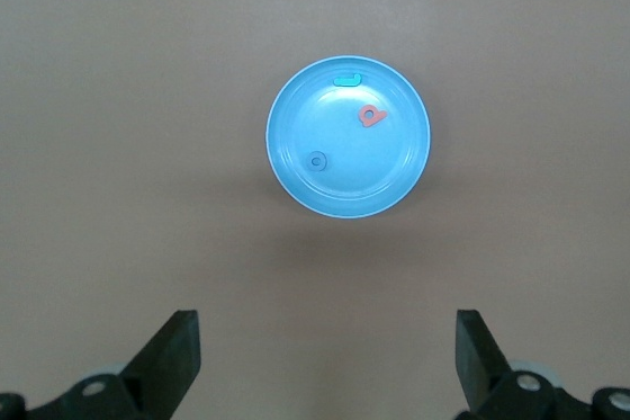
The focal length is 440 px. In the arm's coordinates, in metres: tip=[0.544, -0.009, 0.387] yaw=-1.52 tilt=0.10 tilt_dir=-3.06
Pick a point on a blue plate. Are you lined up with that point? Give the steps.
Blue plate: pixel (376, 161)
Spot straight below the gripper: (347, 147)
Error right in the picture ≈ 0.036 m
Error up in the picture ≈ -0.019 m
Picture right, in the arm's axes = (cos(yaw), sin(yaw)) = (cos(-1.52), sin(-1.52)) = (0.051, -0.999)
Picture up, in the arm's axes = (-sin(yaw), cos(yaw)) = (0.999, 0.051)
Move = error right · picture right + error up · picture up = 0.036 · (0.051, -0.999) + (-0.019) · (0.999, 0.051) = (-0.017, -0.037) m
Target = tip + move = (0.544, -0.009) + (-0.017, -0.037) = (0.527, -0.046) m
Length of the move = √((-0.017)² + (-0.037)²) = 0.041 m
Lined up (within 0.02 m)? 0.041 ≥ 0.02, so no
